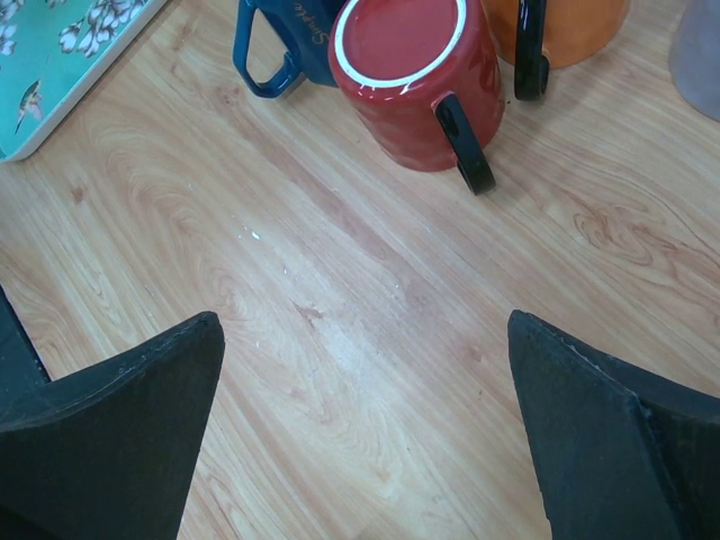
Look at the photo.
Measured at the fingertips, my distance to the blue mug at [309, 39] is 22.4 cm.
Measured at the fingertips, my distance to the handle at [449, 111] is 13.9 cm.
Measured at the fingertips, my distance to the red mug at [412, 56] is 15.2 cm.
